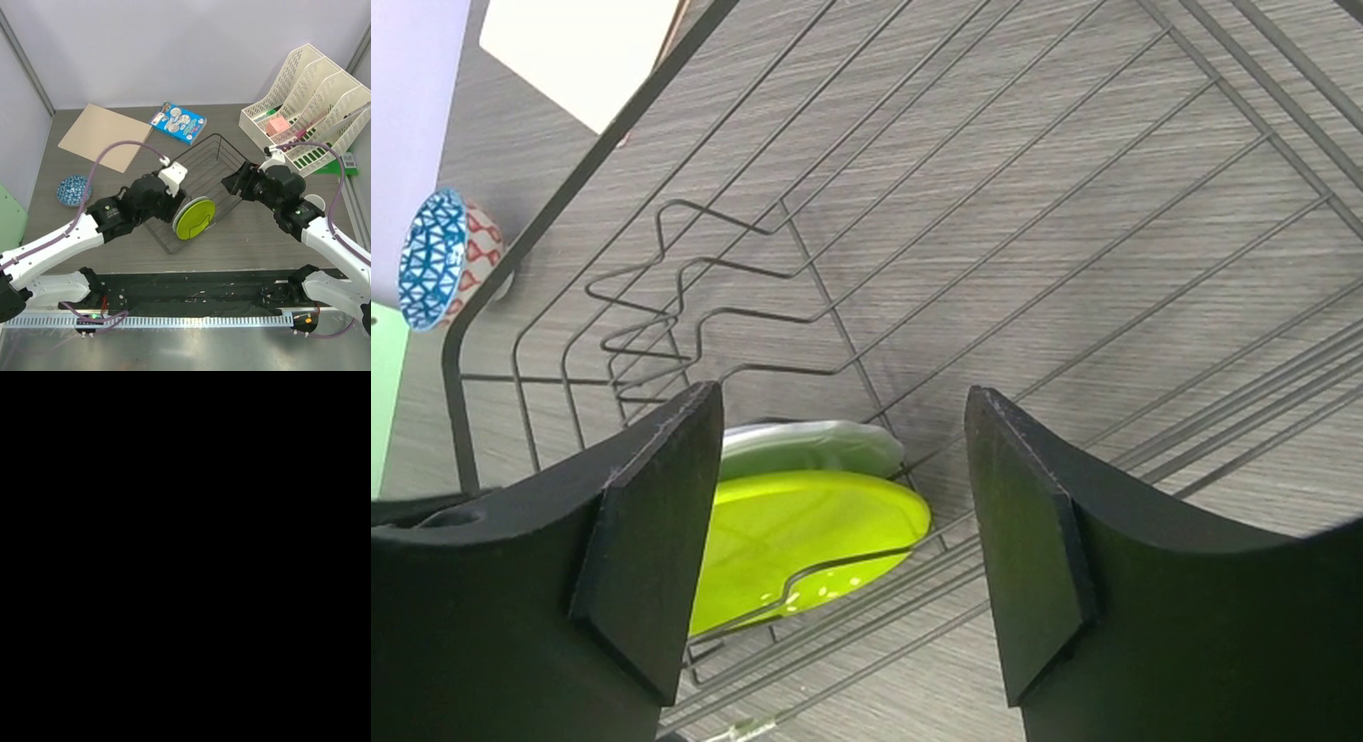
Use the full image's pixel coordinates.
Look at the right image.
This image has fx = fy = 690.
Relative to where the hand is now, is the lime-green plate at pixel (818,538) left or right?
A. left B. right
A

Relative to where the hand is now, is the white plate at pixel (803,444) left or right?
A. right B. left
B

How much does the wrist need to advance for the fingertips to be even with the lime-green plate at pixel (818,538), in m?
0.026 m

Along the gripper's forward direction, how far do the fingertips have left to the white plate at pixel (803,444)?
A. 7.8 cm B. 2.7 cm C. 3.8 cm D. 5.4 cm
C

